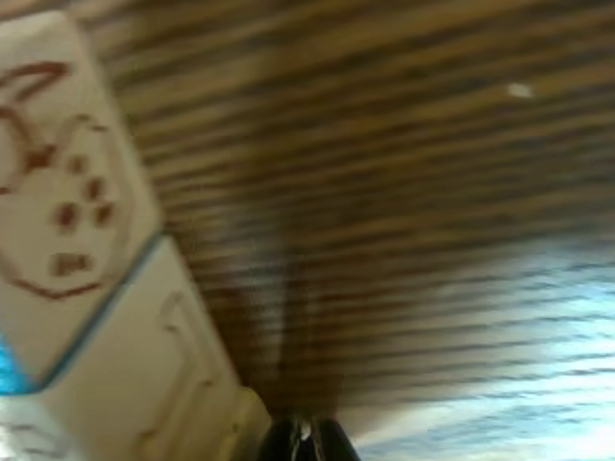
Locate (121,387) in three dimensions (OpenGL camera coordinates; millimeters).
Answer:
(-21, -18, -69)

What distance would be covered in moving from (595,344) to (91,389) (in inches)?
2.42

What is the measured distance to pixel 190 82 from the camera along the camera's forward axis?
69 millimetres

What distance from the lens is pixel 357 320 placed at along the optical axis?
8.4 cm

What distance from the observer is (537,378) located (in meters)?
0.08

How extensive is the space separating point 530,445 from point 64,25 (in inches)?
3.35

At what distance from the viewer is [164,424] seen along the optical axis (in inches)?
2.99

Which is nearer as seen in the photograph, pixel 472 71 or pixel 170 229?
pixel 472 71

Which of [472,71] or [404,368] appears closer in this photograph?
[472,71]

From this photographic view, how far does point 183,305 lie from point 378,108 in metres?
0.04

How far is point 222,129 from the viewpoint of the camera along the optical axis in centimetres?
7.2

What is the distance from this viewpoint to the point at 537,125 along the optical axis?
0.207ft

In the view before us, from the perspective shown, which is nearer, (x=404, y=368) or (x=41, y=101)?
(x=41, y=101)

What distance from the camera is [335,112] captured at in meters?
0.07

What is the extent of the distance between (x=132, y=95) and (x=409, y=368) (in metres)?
0.05

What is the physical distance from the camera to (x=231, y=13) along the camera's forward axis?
0.06 metres

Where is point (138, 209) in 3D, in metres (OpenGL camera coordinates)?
(-0.021, 0.003, -0.076)

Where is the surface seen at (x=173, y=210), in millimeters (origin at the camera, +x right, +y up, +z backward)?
(-18, 3, -81)

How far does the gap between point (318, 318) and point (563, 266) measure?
1.30 inches

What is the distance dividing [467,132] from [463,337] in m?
0.03

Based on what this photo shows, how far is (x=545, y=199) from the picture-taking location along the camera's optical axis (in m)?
0.07
